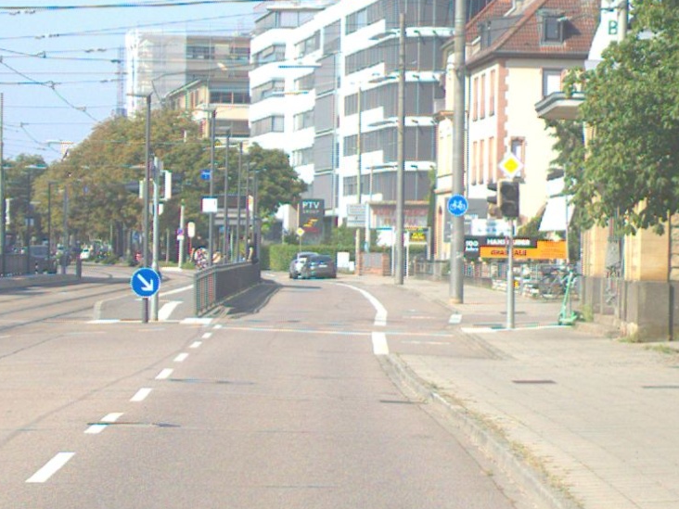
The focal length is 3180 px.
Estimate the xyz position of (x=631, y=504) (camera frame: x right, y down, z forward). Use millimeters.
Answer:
(1673, 1428, 18257)

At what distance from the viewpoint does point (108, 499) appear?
18223 millimetres

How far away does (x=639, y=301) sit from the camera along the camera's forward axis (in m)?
62.1

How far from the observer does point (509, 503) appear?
64.4ft

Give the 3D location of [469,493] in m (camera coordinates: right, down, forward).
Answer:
(0.84, 1.53, 20.43)

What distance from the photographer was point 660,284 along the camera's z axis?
56461 millimetres

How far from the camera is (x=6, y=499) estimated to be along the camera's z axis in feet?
61.4

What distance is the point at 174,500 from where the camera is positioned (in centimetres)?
1896

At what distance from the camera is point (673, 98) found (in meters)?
47.2

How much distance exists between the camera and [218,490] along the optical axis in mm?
19895

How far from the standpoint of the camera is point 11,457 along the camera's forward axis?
22.2 metres
